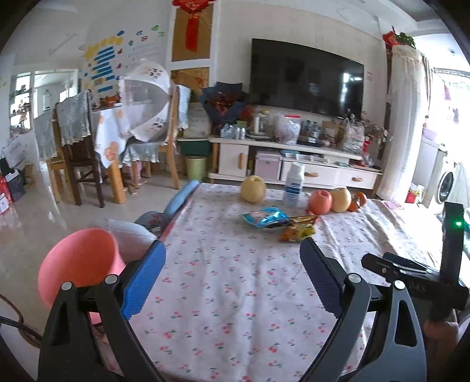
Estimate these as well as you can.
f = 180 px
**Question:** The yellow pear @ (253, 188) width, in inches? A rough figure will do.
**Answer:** 3 in.

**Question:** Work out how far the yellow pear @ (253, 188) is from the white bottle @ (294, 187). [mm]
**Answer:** 119 mm.

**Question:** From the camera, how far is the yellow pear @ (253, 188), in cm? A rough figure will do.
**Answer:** 52 cm.

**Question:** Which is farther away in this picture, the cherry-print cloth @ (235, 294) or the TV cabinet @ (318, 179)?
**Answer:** The TV cabinet.

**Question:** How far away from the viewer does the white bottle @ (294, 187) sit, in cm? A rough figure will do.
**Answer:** 50 cm.

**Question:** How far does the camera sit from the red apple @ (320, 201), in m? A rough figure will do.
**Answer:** 0.47 m.

